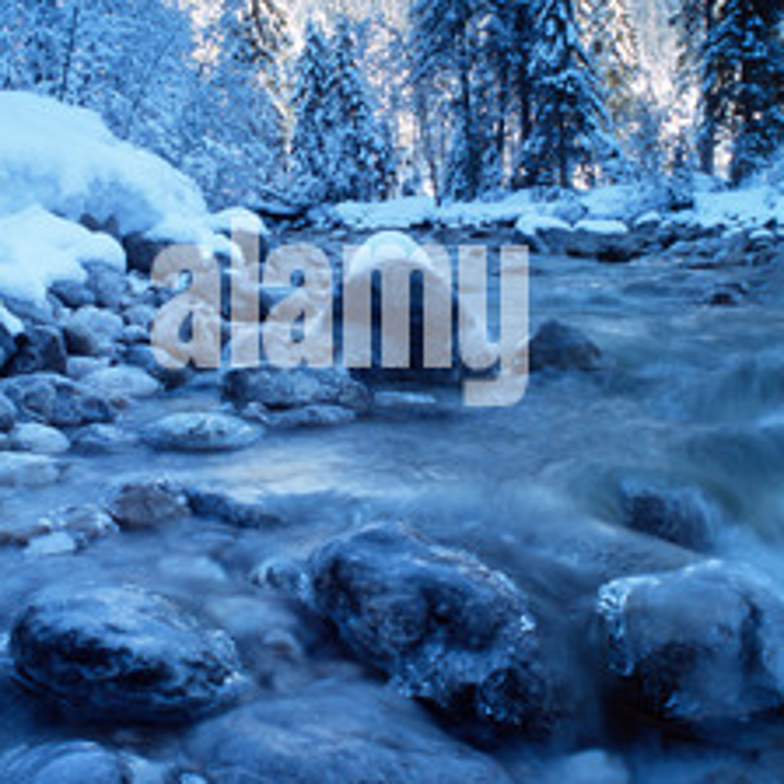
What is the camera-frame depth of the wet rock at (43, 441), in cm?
385.2
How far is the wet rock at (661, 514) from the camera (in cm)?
317.0
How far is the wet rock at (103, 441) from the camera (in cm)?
405.1
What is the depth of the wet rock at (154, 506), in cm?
317.4
